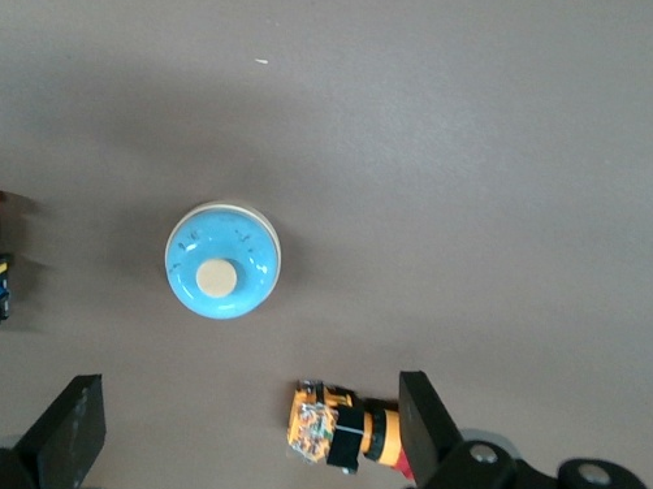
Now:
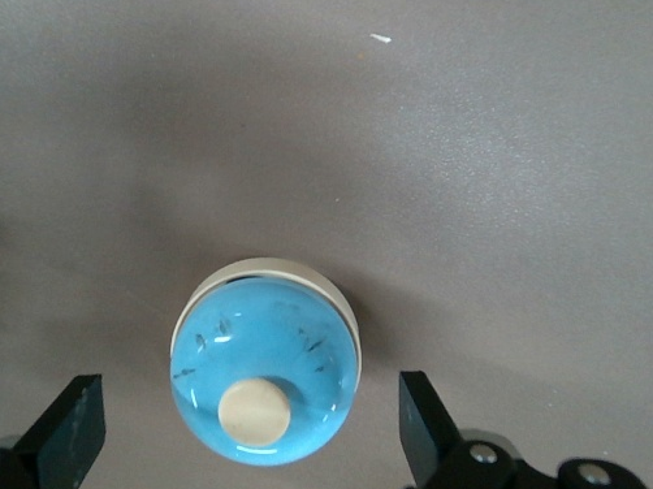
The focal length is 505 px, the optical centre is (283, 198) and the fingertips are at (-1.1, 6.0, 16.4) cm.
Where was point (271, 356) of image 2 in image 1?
[221, 247]
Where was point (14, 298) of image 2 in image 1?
[63, 251]
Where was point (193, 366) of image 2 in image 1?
[179, 261]
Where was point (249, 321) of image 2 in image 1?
[207, 230]
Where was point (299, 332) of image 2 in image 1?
[235, 231]
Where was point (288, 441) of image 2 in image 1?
[239, 294]
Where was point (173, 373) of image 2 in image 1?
[168, 271]
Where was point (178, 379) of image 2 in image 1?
[172, 271]
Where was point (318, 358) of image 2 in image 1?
[248, 244]
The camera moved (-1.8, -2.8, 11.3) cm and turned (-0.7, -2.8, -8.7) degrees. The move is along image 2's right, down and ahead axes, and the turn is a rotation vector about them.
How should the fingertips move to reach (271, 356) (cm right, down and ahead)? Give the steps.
Same point in image 1: (221, 247)
Lens distortion: small
With the camera's turn undone = (221, 247) rotated by (0.7, 2.8, 8.7) degrees = (240, 233)
Disparity in y = 233 - 356 = -123 px
Pixels from centre = 233 - 198 = 35 px
Depth = (focal length * move down - pixels from centre * move ahead) / disparity = (505 * (-2.8) - 35 * 11.3) / (-123) = (-1414 - 395.5) / (-123) = -1809.5 / (-123) = 14.7 cm
Right of the camera = (x - centre x) * depth / focal length = (271 - 283) * 14.7 / 505 = -0.3 cm
Down from the camera = (y - centre y) * depth / focal length = (356 - 198) * 14.7 / 505 = 4.6 cm
Offset = (right, down, depth) - fingertips = (-0.3, 4.6, 14.7) - (-1.1, 6.0, 16.4) = (0.8, -1.4, -1.7) cm
If I closed now, would that point be between the fingertips? maybe
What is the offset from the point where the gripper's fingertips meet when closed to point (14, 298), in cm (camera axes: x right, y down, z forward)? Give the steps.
Same point in image 1: (63, 251)
Lens distortion: small
With the camera's turn undone = (63, 251) rotated by (0.7, 2.8, 8.7) degrees = (87, 212)
Disparity in y = 212 - 298 = -86 px
Pixels from centre = 212 - 198 = 14 px
Depth = (focal length * move down - pixels from centre * move ahead) / disparity = (505 * (-2.8) - 14 * 11.3) / (-86) = (-1414 - 158.2) / (-86) = -1572.2 / (-86) = 18.3 cm
Right of the camera = (x - centre x) * depth / focal length = (14 - 283) * 18.3 / 505 = -9.7 cm
Down from the camera = (y - centre y) * depth / focal length = (298 - 198) * 18.3 / 505 = 3.6 cm
Offset = (right, down, depth) - fingertips = (-9.7, 3.6, 18.3) - (-1.1, 6.0, 16.4) = (-8.6, -2.4, 1.9) cm
If I closed now, would that point be between the fingertips? no
